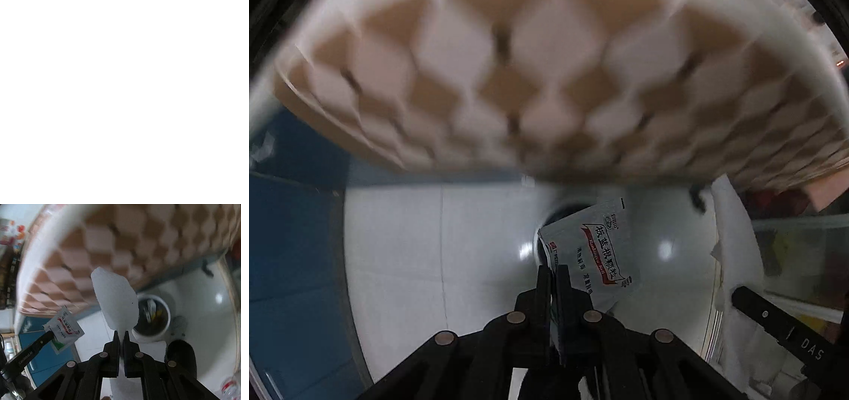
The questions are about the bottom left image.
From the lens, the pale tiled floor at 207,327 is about 581 millimetres away.
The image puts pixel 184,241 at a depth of 183 millimetres.
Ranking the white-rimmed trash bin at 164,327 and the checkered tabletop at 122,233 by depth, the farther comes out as the white-rimmed trash bin.
